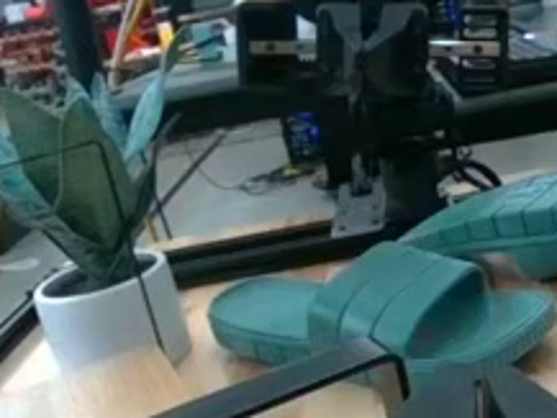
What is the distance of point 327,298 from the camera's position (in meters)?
0.510

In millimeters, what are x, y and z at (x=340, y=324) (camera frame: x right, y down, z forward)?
(37, 67, 480)

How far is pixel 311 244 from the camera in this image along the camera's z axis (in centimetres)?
73.3

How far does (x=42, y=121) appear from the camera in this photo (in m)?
0.522

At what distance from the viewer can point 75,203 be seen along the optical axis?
1.766 ft

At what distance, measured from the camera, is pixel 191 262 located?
76.7cm

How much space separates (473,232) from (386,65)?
0.161 metres

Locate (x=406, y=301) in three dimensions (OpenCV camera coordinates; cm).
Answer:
(7.6, 5.4, 48.0)

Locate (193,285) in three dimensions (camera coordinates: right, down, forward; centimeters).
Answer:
(-7.2, 7.0, 76.1)

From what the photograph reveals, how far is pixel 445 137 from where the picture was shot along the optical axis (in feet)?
2.360

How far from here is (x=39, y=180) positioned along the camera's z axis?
53.5 cm

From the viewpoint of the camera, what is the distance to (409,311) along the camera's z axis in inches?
18.37

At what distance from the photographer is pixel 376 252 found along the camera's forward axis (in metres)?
0.551
